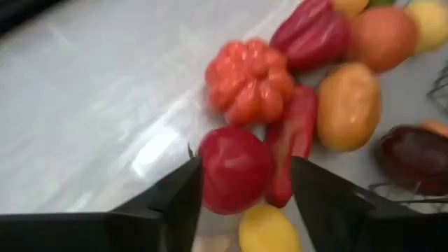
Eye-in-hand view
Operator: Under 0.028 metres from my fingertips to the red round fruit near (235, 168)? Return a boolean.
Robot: false
